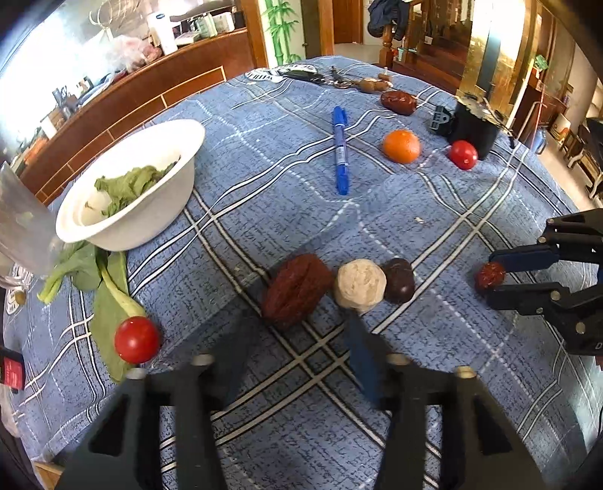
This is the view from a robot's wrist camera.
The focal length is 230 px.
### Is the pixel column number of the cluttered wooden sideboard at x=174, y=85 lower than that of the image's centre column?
yes

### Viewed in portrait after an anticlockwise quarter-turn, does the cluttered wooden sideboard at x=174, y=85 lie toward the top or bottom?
bottom

